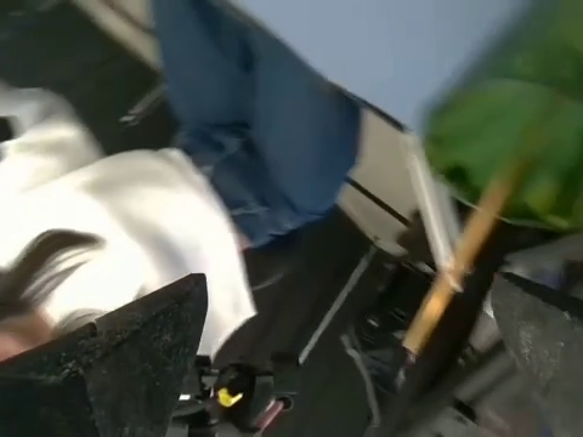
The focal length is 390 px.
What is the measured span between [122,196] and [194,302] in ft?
1.874

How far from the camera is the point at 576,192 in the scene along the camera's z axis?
19.2cm

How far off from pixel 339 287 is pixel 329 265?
0.425 ft

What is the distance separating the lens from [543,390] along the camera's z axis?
8.2 cm

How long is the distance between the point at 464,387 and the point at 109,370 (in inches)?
9.29

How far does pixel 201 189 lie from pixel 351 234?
1.623 m

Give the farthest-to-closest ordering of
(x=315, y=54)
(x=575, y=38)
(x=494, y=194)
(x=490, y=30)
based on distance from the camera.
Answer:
(x=315, y=54)
(x=490, y=30)
(x=494, y=194)
(x=575, y=38)

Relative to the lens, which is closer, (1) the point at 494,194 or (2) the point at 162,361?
(2) the point at 162,361

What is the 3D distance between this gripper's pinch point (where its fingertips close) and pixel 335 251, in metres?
2.074

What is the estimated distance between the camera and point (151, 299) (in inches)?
3.44

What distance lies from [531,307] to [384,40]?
28.6 centimetres

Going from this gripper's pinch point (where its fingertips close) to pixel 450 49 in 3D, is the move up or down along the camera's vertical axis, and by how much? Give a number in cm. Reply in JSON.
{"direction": "up", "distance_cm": 14.4}

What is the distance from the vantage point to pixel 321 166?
0.636m

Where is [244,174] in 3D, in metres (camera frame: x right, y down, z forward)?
(-0.079, -0.076, 0.674)

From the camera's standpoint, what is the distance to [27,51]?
2.007 m

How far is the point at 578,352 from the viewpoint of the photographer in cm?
7.2

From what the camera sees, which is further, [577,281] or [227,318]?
[227,318]

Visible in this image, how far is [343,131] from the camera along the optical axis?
60.9 cm

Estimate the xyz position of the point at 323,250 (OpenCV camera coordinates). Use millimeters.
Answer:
(181, 179, 2166)

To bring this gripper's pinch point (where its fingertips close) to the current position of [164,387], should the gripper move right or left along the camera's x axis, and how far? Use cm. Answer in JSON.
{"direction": "left", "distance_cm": 4.3}

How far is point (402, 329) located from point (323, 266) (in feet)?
5.327

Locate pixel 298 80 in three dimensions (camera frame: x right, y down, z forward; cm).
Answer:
(1.0, -19.9, 56.4)

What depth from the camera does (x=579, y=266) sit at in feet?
0.640

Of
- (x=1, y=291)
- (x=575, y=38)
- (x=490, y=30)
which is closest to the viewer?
(x=575, y=38)

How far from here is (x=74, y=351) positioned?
64 millimetres

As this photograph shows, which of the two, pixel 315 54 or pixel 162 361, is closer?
pixel 162 361

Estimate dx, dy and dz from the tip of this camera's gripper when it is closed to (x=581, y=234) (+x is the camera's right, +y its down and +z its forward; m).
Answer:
(0.139, -0.010, 0.092)
